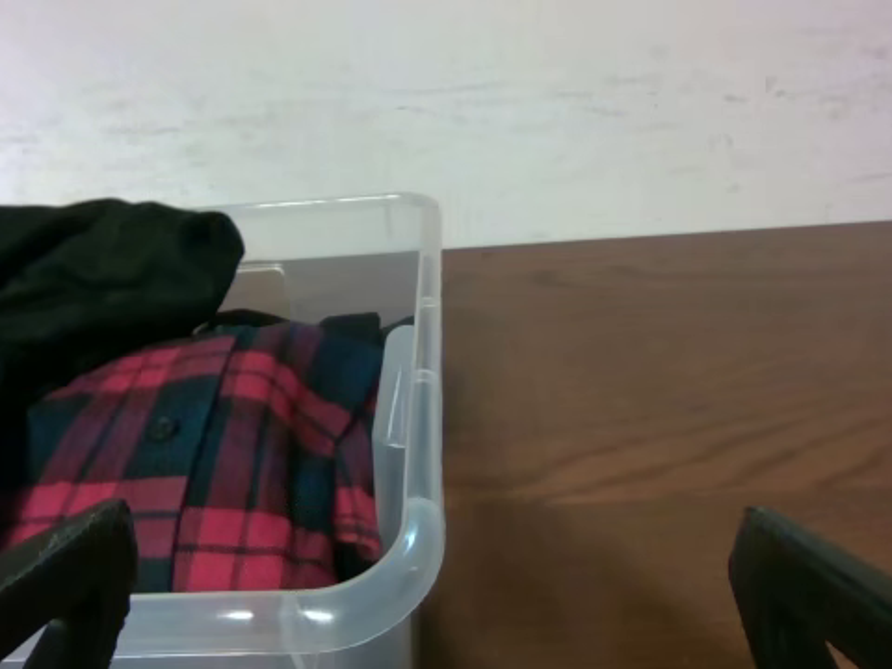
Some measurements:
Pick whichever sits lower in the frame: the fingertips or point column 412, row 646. point column 412, row 646
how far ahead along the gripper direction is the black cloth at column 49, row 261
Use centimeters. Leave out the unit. 22.4
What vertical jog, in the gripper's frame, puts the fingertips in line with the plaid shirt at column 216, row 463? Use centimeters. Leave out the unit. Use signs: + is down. 5.8
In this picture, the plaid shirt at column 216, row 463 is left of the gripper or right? left
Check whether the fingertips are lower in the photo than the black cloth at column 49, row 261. yes
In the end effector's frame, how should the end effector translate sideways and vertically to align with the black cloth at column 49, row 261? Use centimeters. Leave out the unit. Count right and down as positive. -20.0, 2.4
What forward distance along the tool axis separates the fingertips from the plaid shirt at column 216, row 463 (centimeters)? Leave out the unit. 10.0
